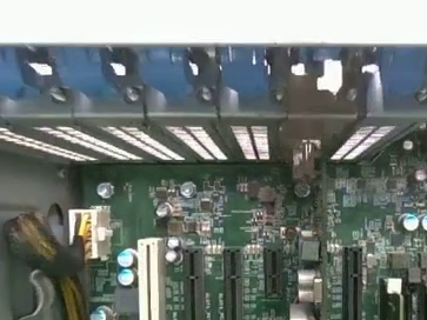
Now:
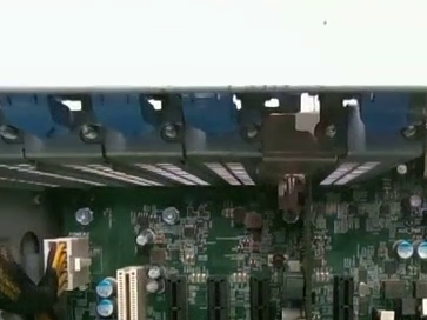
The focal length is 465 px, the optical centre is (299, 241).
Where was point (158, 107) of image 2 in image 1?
[195, 71]
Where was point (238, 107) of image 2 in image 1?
[268, 72]
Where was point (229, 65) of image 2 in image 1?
[276, 21]
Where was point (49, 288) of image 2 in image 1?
[79, 252]
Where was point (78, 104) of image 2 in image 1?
[122, 68]
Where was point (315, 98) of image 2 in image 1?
[338, 63]
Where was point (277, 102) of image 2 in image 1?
[302, 68]
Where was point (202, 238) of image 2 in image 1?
[218, 211]
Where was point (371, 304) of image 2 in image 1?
[378, 274]
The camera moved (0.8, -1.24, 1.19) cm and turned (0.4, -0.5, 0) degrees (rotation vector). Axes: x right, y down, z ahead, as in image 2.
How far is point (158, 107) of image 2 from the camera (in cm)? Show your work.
Same point in image 1: (195, 71)
Lens distortion: small
With the camera's turn undone = (195, 71) rotated by (-0.4, 0.5, 0) degrees = (200, 75)
Disparity in x = 200 - 158 = 42 px
Pixels from centre = 200 - 299 = -99 px
Depth = (focal length * move right - pixels from centre * move ahead) / disparity = (465 * 0.8 - (-99) * 1.19) / 42 = (372 - (-117.81)) / 42 = 489.81 / 42 = 11.7 cm
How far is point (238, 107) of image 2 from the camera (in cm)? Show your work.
Same point in image 1: (268, 72)
Lens distortion: small
With the camera's turn undone = (268, 72) rotated by (-0.4, 0.5, 0) degrees = (272, 76)
Disparity in x = 272 - 238 = 34 px
Pixels from centre = 272 - 299 = -27 px
Depth = (focal length * move right - pixels from centre * move ahead) / disparity = (465 * 0.8 - (-27) * 1.19) / 34 = (372 - (-32.13)) / 34 = 404.13 / 34 = 11.9 cm
